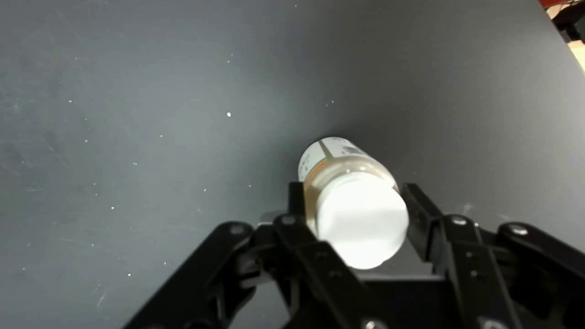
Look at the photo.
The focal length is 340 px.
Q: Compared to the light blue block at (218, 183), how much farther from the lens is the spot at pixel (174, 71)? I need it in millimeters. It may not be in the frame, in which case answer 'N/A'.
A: N/A
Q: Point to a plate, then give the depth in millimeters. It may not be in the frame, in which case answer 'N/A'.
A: N/A
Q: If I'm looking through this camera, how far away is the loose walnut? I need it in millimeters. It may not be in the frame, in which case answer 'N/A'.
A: N/A
